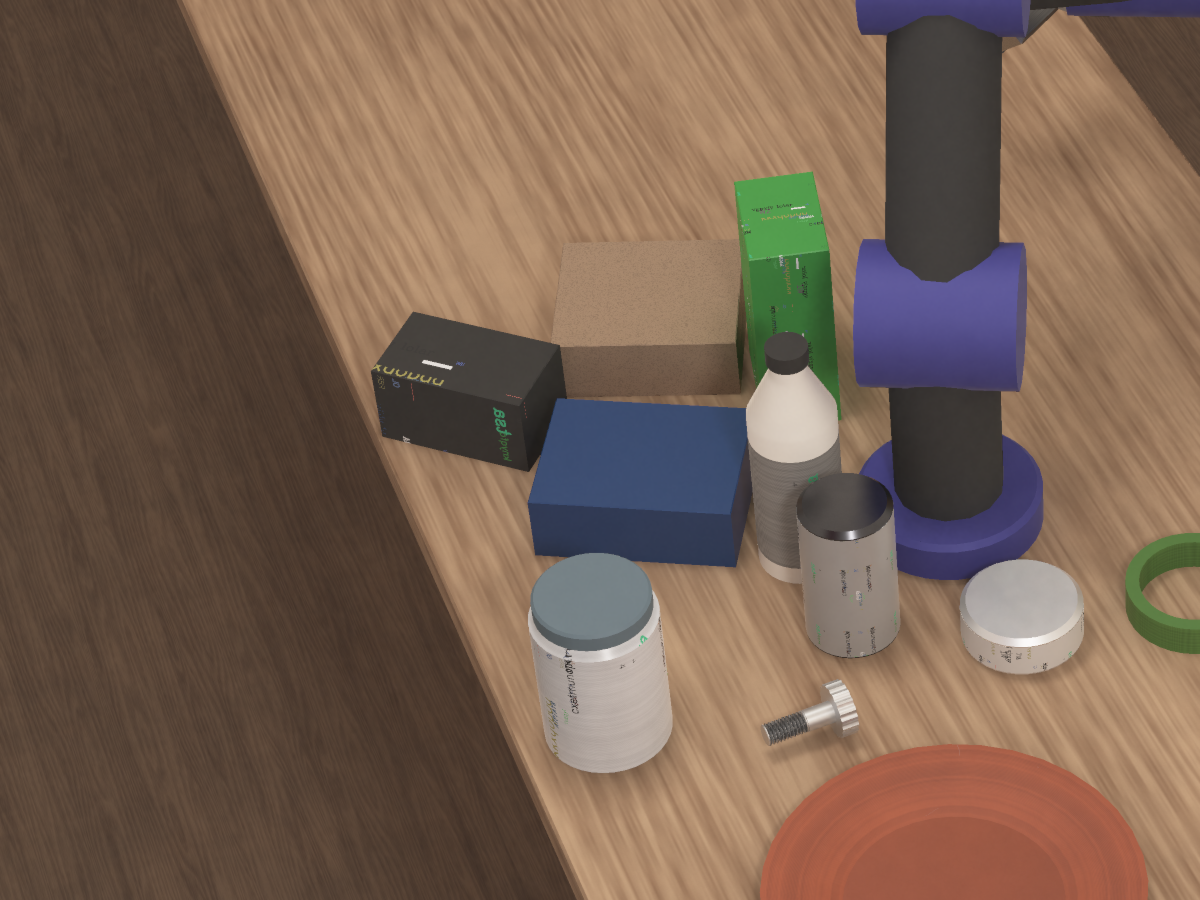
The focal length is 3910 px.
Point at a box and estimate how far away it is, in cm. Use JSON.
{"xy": [651, 318], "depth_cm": 291.9}
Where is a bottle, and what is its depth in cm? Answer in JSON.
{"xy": [788, 448], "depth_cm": 268.4}
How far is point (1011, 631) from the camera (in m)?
2.669
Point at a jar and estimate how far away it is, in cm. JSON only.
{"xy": [600, 663], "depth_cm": 257.6}
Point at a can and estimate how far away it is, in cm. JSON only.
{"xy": [1022, 616], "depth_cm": 267.9}
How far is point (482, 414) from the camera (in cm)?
286.2
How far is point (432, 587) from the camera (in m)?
3.736
